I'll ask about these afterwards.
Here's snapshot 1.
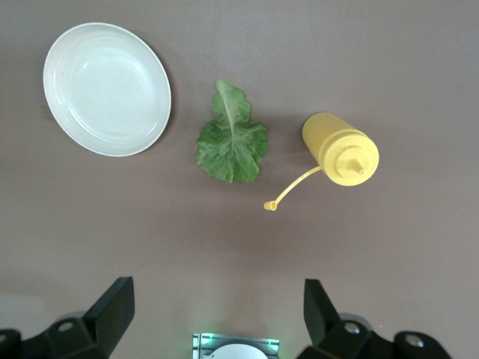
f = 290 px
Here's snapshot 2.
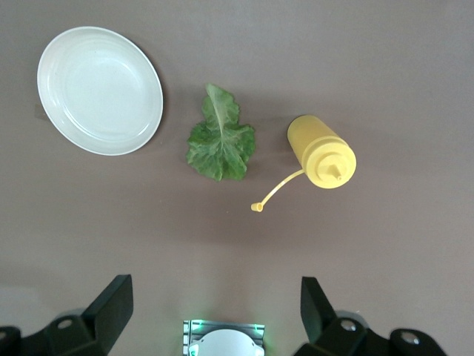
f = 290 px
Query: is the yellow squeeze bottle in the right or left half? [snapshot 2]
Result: Right.
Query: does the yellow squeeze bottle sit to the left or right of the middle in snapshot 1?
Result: Right.
